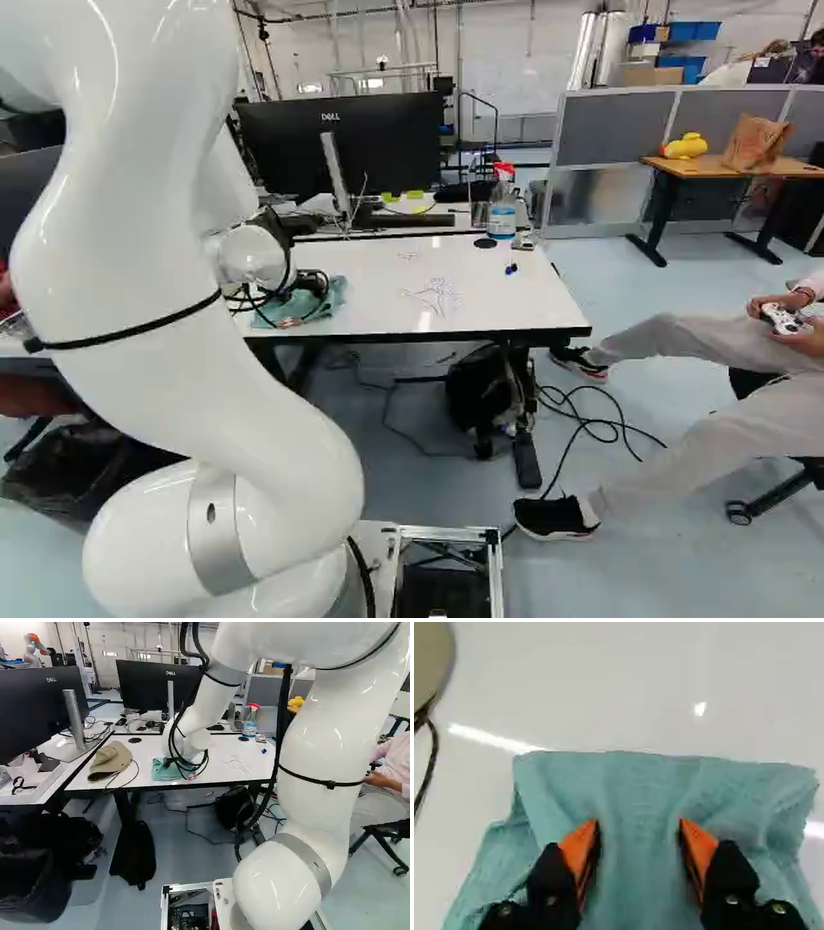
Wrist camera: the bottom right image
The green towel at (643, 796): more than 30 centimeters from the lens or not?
no
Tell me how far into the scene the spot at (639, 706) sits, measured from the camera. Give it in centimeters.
25.9 centimeters
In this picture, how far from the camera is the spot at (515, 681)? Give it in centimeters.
28.8 centimeters
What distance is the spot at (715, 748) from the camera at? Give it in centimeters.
23.2 centimeters
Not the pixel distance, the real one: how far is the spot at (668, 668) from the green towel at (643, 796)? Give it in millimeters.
146 millimeters
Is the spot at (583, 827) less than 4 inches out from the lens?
no
